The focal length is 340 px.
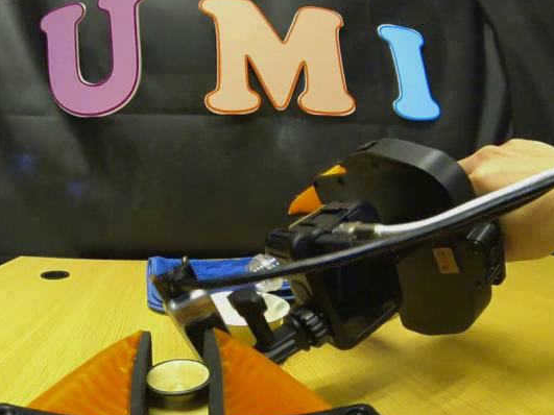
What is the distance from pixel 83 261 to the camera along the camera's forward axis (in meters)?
0.590

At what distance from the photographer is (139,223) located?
2.094ft

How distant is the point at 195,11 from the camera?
602 millimetres

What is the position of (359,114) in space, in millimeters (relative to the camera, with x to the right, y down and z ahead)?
(203, -238, 740)

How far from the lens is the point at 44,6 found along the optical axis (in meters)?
0.492

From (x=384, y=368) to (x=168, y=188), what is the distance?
540mm

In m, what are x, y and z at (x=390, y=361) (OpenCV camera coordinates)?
(0.119, 0.162, 0.276)

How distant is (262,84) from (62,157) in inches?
17.94

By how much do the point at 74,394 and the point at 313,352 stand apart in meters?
0.255

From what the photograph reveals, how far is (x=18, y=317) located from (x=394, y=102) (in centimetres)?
88.1

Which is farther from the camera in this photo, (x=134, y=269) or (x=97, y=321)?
(x=134, y=269)

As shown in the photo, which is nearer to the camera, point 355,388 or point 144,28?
point 355,388

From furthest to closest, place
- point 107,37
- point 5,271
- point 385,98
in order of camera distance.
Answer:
1. point 385,98
2. point 107,37
3. point 5,271

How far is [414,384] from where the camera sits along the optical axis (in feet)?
0.758

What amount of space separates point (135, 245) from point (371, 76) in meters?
0.708

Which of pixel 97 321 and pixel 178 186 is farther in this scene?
pixel 178 186

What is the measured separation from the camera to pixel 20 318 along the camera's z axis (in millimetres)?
283

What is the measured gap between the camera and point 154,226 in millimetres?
649

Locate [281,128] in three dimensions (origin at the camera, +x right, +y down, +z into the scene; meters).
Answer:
(0.014, -0.186, 0.686)

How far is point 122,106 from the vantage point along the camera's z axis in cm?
57.6

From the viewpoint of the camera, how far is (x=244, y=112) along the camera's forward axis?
65.4cm

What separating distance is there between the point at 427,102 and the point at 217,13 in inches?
22.93

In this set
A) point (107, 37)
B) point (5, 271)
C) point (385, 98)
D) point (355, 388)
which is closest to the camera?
point (355, 388)
